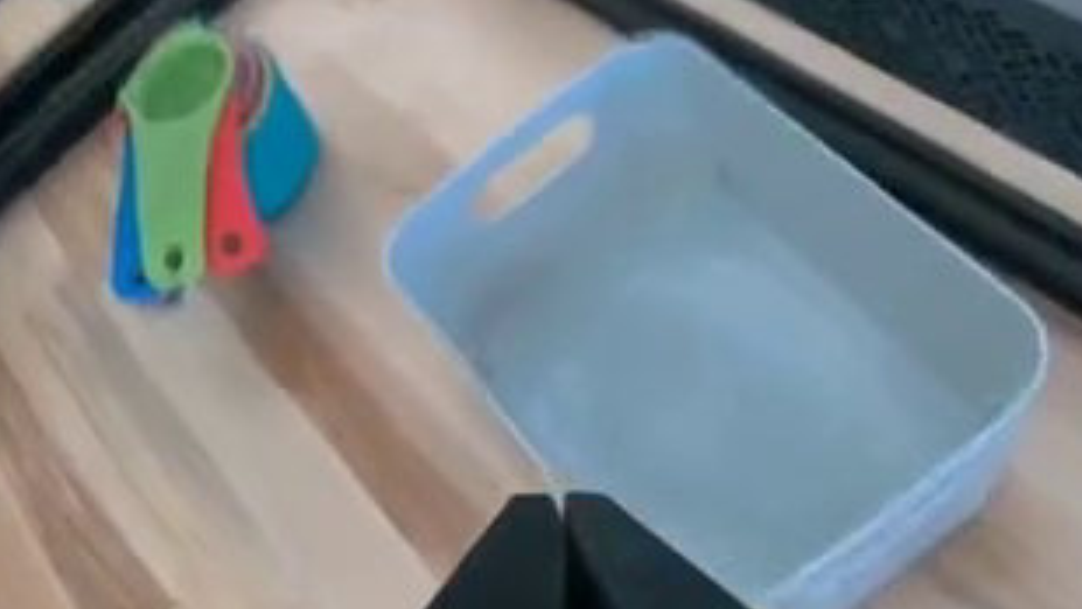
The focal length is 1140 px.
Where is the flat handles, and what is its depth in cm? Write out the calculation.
Pixel: (169, 190)
Edges: (212, 274), (223, 30)
Span in the image = sqrt((223 - 212)^2 + (274 - 30)^2) = 244 px
Physical span ≈ 11.6 cm
Depth = focal length * physical span / span in the image = 1140 * 11.6 / 244 = 54.2 cm
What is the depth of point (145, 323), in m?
0.561
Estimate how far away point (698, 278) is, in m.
0.451
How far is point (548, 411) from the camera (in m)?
0.448
